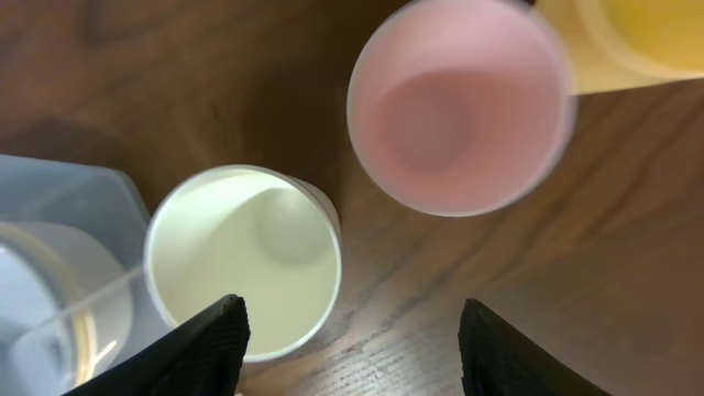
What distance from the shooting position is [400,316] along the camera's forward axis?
21.9 cm

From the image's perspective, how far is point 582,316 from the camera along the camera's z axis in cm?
20.8

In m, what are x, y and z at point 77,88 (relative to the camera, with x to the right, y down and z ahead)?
(-0.175, -0.070, 0.228)

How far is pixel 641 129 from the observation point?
0.197m

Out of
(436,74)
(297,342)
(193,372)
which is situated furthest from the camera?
(436,74)

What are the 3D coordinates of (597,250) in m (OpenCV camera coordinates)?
(0.144, 0.031, 0.204)

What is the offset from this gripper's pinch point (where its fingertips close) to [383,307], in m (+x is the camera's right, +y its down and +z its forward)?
(0.021, 0.033, 0.124)

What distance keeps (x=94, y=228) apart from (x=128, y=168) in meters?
0.043

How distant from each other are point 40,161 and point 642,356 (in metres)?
0.396

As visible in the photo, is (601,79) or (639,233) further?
(639,233)

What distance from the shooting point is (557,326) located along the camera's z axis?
0.689ft

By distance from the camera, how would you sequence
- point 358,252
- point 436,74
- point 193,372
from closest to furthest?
point 193,372
point 436,74
point 358,252

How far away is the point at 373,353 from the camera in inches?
8.76

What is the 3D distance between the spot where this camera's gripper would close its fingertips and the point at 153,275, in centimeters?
9.2

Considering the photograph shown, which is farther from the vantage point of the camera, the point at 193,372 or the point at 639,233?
the point at 639,233

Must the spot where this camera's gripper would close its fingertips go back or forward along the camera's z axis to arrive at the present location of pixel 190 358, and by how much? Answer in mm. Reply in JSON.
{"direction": "back", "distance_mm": 19}

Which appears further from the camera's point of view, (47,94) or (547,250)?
(47,94)

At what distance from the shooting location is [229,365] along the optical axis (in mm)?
94

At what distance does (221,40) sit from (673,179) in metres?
0.274

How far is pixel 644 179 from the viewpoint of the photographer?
19.9cm

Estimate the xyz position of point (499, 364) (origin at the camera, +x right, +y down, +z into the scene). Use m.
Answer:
(0.031, 0.035, 0.074)

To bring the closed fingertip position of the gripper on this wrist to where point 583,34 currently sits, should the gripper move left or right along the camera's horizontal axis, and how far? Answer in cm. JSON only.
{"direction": "right", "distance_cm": 8.3}

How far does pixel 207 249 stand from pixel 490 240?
15.6 cm

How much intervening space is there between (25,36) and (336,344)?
11.07 inches

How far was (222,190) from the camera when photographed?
15.5cm

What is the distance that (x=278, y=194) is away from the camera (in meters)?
0.219

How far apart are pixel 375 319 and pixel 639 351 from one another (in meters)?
0.155
